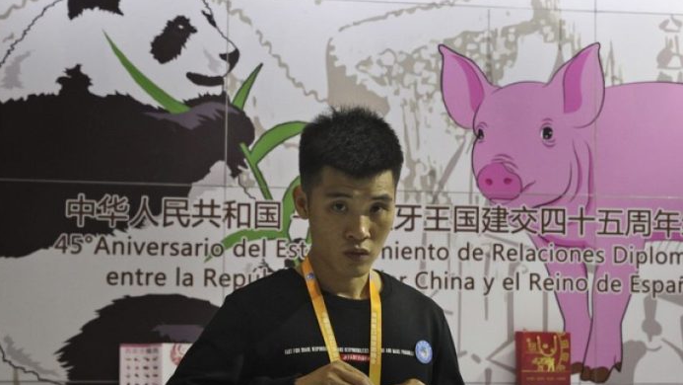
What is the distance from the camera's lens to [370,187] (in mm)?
1943

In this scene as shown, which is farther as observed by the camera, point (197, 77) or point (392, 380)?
point (197, 77)

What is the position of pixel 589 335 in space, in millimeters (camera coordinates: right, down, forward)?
(1117, 640, 5647)

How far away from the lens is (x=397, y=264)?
558cm

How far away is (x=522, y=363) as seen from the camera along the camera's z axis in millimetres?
5530

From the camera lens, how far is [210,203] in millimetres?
5463

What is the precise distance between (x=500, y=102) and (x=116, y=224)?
1.78m

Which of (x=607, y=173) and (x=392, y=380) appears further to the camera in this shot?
(x=607, y=173)

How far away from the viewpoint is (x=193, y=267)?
17.9 feet

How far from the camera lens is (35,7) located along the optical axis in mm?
5409

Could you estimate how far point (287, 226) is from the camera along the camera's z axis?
5484mm

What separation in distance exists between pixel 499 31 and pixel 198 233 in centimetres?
163

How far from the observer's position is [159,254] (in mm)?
5427

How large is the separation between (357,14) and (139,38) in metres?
0.97

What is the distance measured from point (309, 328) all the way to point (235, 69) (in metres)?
3.72

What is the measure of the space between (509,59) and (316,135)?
3778 millimetres

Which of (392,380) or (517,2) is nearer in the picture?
(392,380)

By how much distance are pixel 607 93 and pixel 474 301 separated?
1126mm

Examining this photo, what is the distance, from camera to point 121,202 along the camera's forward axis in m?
5.41

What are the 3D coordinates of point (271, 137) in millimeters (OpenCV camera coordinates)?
(-306, -240, 5509)

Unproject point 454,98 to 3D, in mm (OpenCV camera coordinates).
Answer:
(508, -422, 5626)
